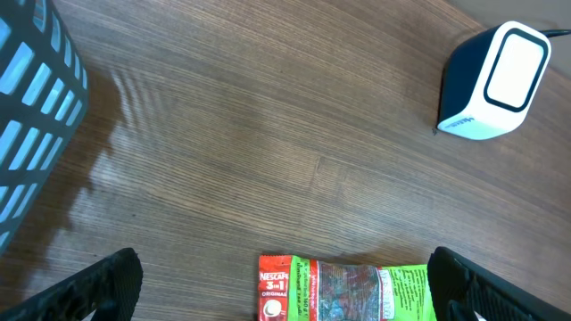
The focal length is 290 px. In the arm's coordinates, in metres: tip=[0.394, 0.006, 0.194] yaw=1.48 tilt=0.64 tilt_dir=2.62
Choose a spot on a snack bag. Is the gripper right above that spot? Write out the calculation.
Snack bag: at (312, 290)
Going straight down, the gripper lands at: (223, 217)
Offset right in the image ≈ 0.095 m
Offset up in the image ≈ -0.078 m
Image right, in the arm's axes = (cos(yaw), sin(yaw)) = (cos(1.48), sin(1.48)) = (0.091, 0.996)
Image up, in the arm's axes = (-sin(yaw), cos(yaw)) = (-0.996, 0.091)
Move = offset right * image right + offset up * image up = 0.095 * (0.091, 0.996) + (-0.078) * (-0.996, 0.091) = (0.086, 0.088) m
New position = tip + move = (0.394, 0.006) + (0.086, 0.088) = (0.480, 0.094) m
Distance to move = sqrt(0.086^2 + 0.088^2) = 0.123 m
Lined up (within 0.02 m)? 0.123 >= 0.02, so no
